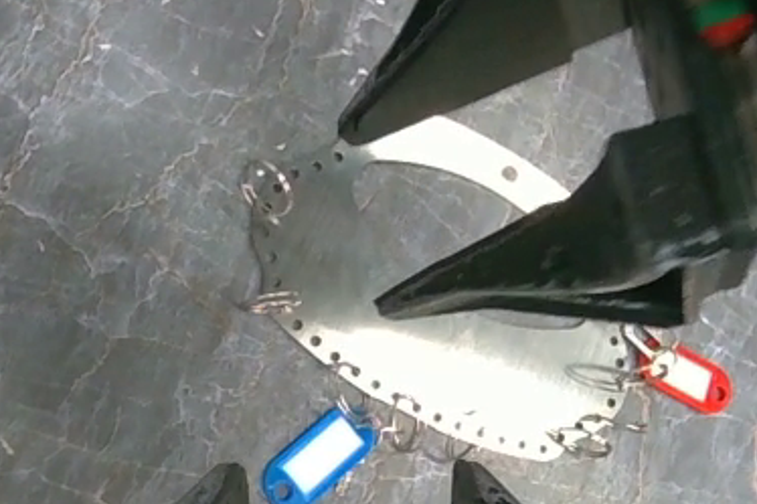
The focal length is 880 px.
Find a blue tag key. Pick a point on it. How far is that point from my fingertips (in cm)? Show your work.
Where the fingertips would meet: at (346, 482), depth ≈ 14.9 cm
Blue tag key: at (316, 460), depth ≈ 32.8 cm
Ahead = object depth − fingertip depth = 32.8 − 14.9 = 17.9 cm
Right of the fingertips ≈ -1.3 cm
Down from the fingertips ≈ 1.4 cm
Straight-line distance = √(ahead² + right² + down²) = √(17.9² + (-1.3)² + 1.4²) = 18.0 cm
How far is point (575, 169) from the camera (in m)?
0.374
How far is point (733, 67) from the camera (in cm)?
12.5
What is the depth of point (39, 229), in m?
0.309
